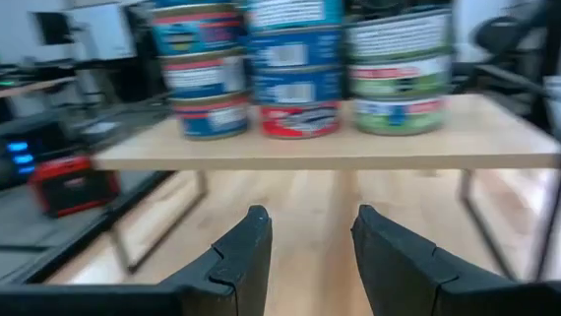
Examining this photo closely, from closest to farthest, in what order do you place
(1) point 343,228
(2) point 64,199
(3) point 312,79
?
(3) point 312,79
(1) point 343,228
(2) point 64,199

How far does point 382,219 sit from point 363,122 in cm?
25.5

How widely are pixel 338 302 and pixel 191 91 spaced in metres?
0.288

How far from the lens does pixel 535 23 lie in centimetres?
63.5

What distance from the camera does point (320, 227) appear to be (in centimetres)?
50.3

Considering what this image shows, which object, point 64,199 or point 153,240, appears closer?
point 153,240

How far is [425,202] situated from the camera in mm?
541

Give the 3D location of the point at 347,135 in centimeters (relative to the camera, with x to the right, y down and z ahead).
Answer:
(7.2, -2.4, 33.9)

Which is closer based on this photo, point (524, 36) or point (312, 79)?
point (312, 79)

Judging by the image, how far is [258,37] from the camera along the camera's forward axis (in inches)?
12.09

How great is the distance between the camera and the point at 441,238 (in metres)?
0.446

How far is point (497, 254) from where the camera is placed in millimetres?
401

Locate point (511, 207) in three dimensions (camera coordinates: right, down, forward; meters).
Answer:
(0.363, 0.077, 0.493)

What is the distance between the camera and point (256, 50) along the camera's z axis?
12.38 inches

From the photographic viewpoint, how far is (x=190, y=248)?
1.593 ft

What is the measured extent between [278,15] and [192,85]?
0.375ft

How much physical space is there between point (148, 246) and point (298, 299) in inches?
10.24

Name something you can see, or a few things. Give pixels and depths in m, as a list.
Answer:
- stacks (298, 67): 0.307 m
